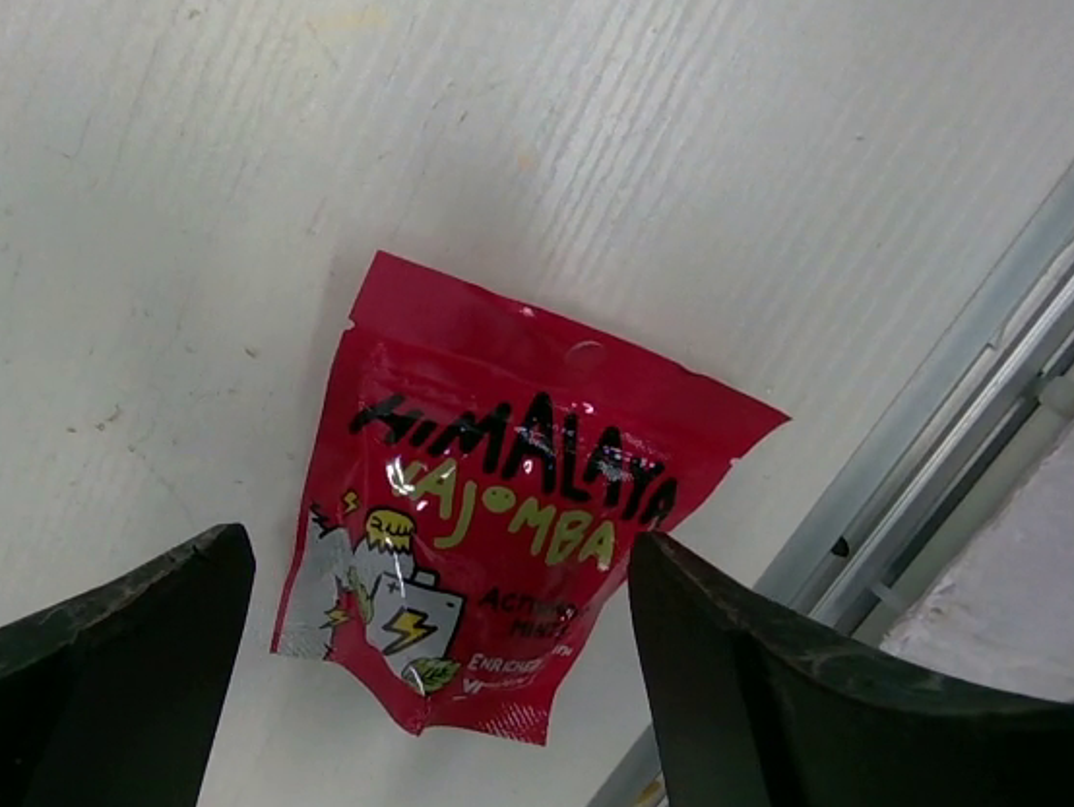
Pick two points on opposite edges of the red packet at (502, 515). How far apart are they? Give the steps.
Actual span ≈ 9.8 cm
Edge pixels: (409, 731), (584, 327)
Span in pixels = √((584 - 409)² + (731 - 327)²) = 440 px
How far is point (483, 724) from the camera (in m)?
0.182
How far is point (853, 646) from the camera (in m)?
0.089
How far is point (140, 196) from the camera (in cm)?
13.7
